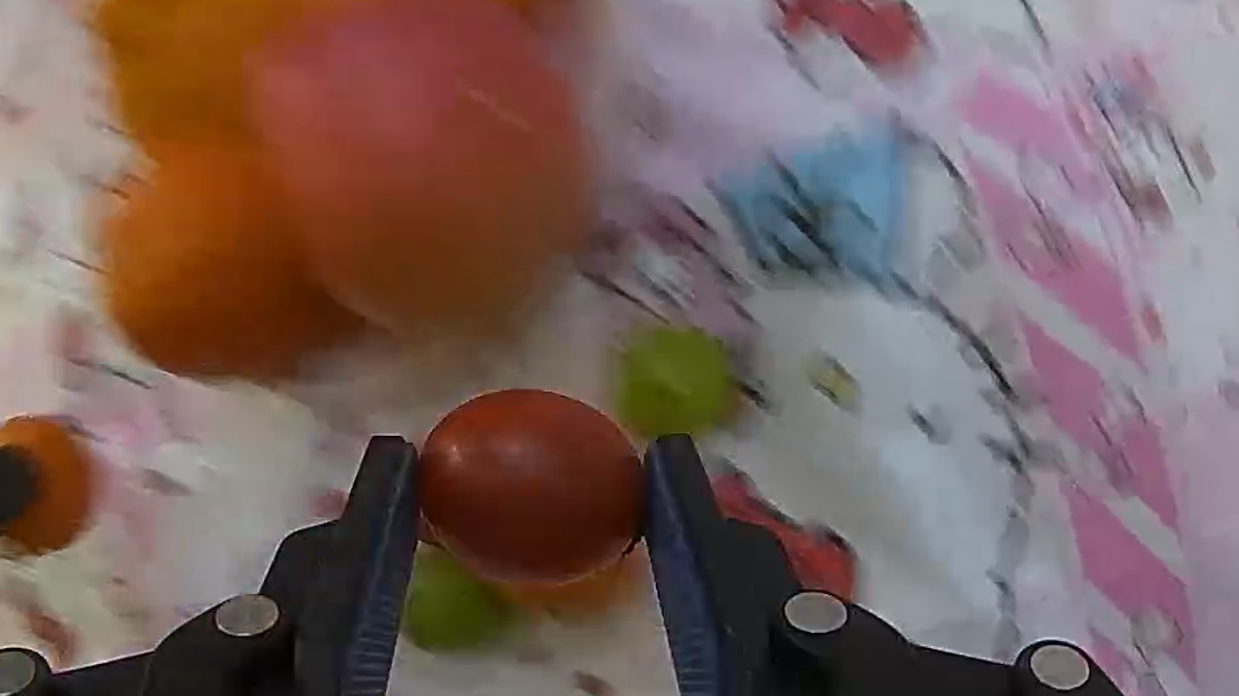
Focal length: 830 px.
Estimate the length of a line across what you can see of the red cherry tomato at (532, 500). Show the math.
Real span ≈ 2.8 cm
Endpoints: (532, 389), (532, 582)
Span in the image = 582 - 389 = 193 px
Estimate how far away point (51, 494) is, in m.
0.20
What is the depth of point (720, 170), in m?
0.21
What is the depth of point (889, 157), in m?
0.19
